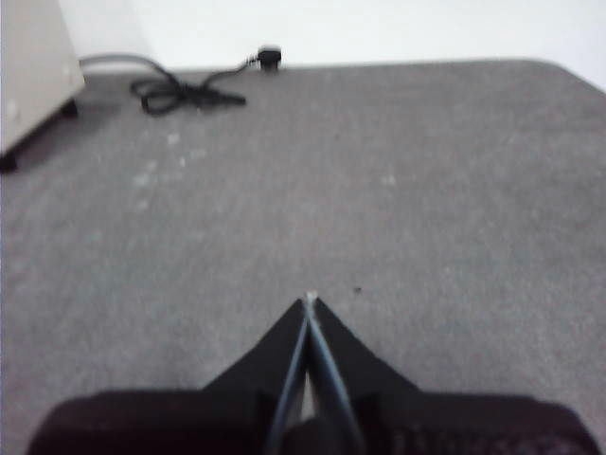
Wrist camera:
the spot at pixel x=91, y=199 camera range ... 383 mm.
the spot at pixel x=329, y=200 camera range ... 376 mm.
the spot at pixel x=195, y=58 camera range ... 697 mm.
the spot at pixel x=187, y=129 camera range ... 505 mm.
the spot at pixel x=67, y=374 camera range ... 237 mm.
